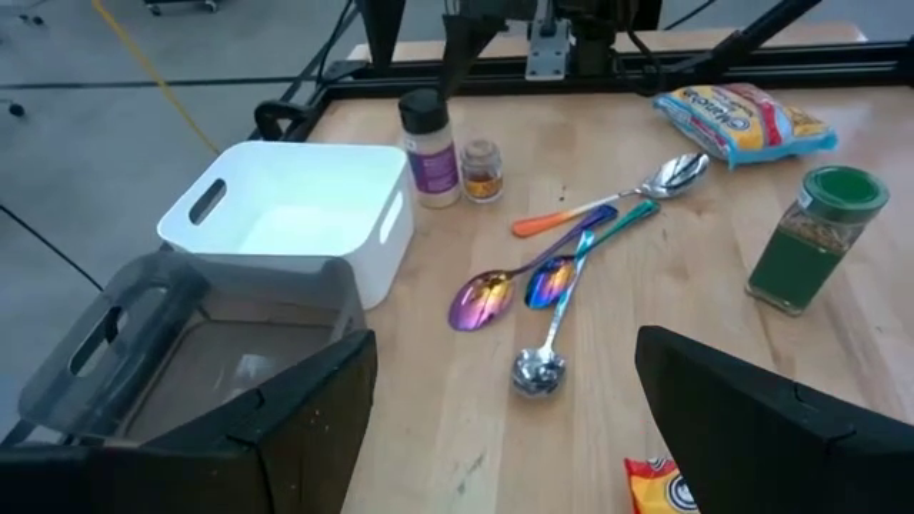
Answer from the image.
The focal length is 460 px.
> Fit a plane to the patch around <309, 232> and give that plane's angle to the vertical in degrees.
90 degrees
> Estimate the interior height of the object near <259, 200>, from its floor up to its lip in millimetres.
77 millimetres
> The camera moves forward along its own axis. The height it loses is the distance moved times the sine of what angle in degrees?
47 degrees
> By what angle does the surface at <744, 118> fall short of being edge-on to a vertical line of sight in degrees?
87 degrees
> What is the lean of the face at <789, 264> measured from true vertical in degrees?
0 degrees
